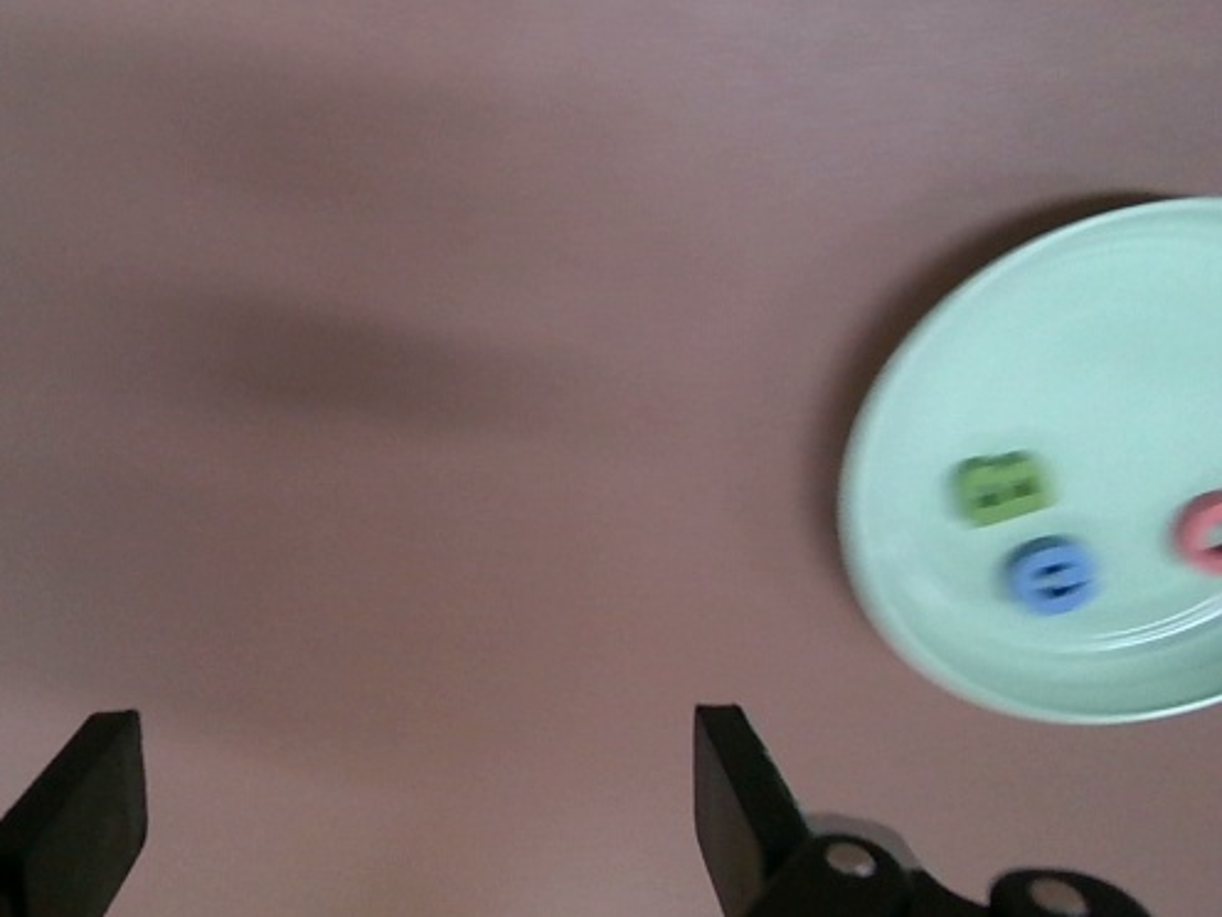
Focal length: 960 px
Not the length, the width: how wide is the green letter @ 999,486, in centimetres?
Approx. 3.4 cm.
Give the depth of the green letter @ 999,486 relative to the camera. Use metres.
Approx. 0.354 m.
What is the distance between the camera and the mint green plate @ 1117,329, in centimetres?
Approx. 33.4 cm.
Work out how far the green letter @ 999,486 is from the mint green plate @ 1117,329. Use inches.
Approx. 2.7 in.
